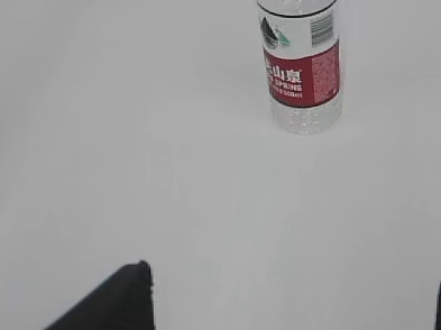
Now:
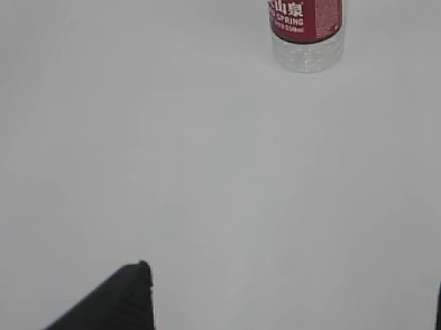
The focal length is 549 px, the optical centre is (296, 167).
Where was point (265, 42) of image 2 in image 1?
[263, 105]
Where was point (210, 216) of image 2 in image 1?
[208, 288]
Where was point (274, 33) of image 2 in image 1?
[273, 97]
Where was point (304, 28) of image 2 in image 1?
[302, 93]
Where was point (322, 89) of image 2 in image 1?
[321, 151]
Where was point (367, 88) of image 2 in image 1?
[366, 150]
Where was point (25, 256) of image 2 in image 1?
out of view
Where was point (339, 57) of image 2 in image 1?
[337, 118]
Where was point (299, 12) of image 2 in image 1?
[297, 79]
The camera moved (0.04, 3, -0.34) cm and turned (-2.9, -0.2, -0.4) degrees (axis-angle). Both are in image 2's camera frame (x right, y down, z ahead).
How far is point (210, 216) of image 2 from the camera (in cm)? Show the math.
Match in image 1: (208, 288)
Lens distortion: small
Corrected for the turn = (208, 288) rotated by (2.9, 0.2, 0.4) degrees = (210, 259)
Parallax in y = 259 - 216 = 43 px
Pixels from centre = 259 - 167 = 92 px
Depth = (focal length * move down - pixels from centre * move ahead) / parallax = (549 * 3 - 92 * (-0.34)) / 43 = (1647 - (-31.28)) / 43 = 1678.28 / 43 = 39.0 cm
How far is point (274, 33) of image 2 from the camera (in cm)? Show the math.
Match in image 1: (273, 97)
Lens distortion: small
Corrected for the turn = (273, 97) rotated by (2.9, 0.2, 0.4) degrees = (275, 68)
Parallax in y = 68 - 33 = 35 px
Pixels from centre = 68 - 167 = -99 px
Depth = (focal length * move down - pixels from centre * move ahead) / parallax = (549 * 3 - (-99) * (-0.34)) / 35 = (1647 - 33.66) / 35 = 1613.34 / 35 = 46.1 cm
